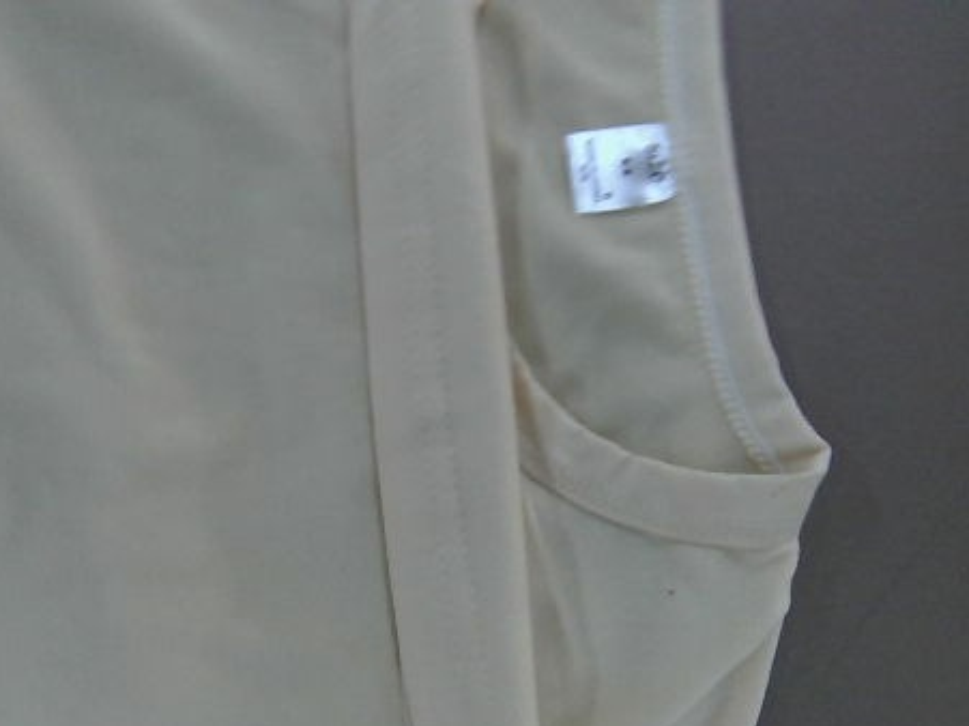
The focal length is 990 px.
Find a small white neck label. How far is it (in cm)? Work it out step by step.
Location: (619, 166)
Edges: (569, 175), (669, 159)
Size in pixels = √((669 - 569)² + (175 - 159)²) = 101 px
Actual size ≈ 2.5 cm
Distance from the camera = focal length · actual size / size in pixels = 990 · 2.5 / 101 = 24.5 cm
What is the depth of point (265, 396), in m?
0.258
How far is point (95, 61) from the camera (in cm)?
25.1
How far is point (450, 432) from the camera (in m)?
0.247
